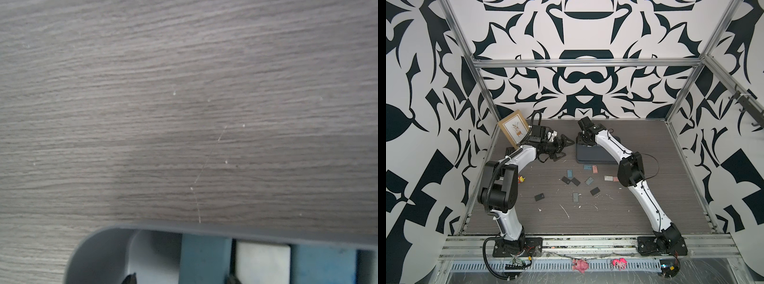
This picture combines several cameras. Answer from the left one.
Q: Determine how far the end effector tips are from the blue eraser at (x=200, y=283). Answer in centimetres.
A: 0.7 cm
